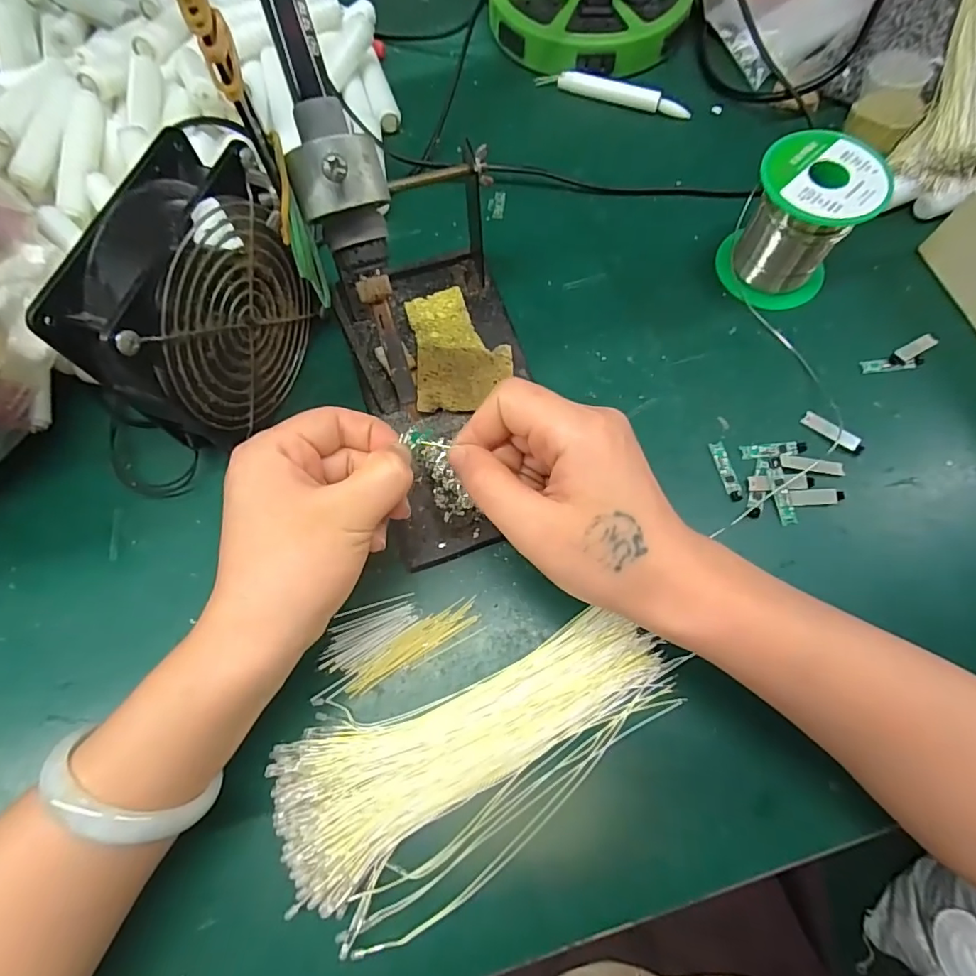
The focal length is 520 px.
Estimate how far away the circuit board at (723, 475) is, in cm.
29.5
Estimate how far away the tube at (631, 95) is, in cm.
39.9
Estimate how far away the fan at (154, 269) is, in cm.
26.6
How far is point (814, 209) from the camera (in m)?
0.28
